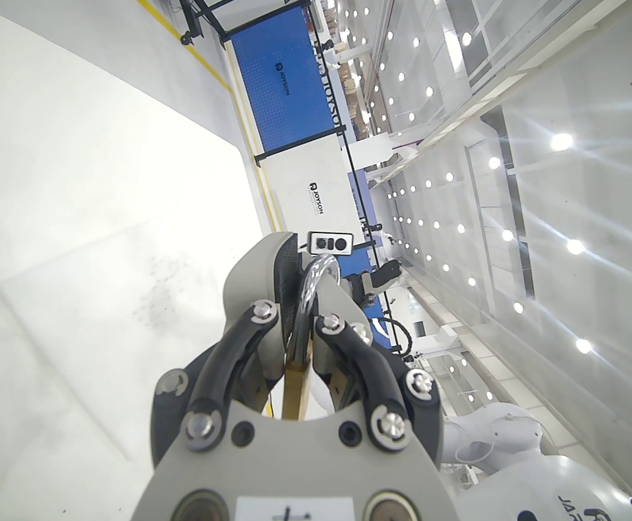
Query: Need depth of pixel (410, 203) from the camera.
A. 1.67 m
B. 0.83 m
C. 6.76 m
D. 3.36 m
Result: C. 6.76 m
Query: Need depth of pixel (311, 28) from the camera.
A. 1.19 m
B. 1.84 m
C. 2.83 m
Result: C. 2.83 m
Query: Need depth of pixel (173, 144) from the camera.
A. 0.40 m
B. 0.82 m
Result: A. 0.40 m
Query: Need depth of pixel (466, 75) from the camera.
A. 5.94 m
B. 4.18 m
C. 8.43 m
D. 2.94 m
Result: B. 4.18 m
